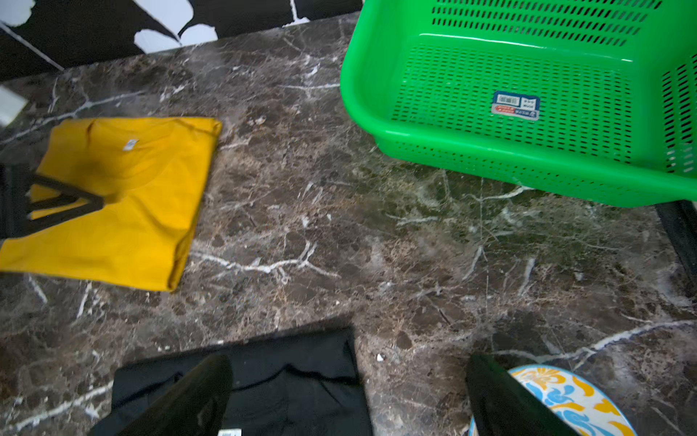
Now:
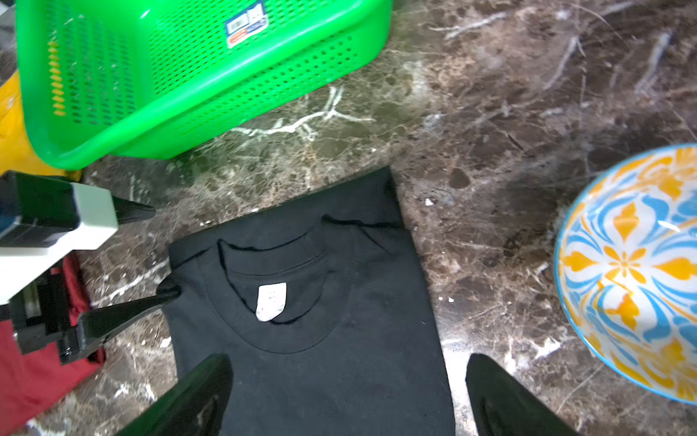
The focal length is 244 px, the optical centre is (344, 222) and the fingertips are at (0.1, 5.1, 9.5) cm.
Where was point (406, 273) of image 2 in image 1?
[357, 430]
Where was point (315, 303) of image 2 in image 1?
out of view
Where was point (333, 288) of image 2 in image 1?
out of view
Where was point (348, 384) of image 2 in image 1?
out of view
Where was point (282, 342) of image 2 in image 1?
out of view
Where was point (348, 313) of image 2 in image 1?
out of view
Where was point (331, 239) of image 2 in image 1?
[293, 391]
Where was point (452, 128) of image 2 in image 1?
[399, 296]
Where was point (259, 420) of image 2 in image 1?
out of view
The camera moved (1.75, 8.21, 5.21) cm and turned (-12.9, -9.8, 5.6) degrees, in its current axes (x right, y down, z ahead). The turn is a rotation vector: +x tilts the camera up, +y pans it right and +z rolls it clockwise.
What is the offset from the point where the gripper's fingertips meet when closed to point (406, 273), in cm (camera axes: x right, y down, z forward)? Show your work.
Match in image 1: (357, 430)
Lens distortion: small, but non-square pixels can throw off triangulation
Depth by eye ≈ 20.2 cm
Right of the camera ≈ 5.1 cm
Down from the camera ≈ 3.9 cm
From the fingertips = (right, down, depth) - fingertips = (5.1, 3.9, 20.2) - (0.1, 5.1, 9.5) = (5.0, -1.2, 10.7) cm
Between the fingers? no
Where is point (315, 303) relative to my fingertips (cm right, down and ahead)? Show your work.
Match in image 1: out of view, so can't triangulate
Depth by eye ≈ 22.3 cm
Right of the camera ≈ -2.7 cm
Down from the camera ≈ 6.9 cm
From the fingertips = (right, down, depth) - fingertips = (-2.7, 6.9, 22.3) - (0.1, 5.1, 9.5) = (-2.8, 1.8, 12.8) cm
Between the fingers? no
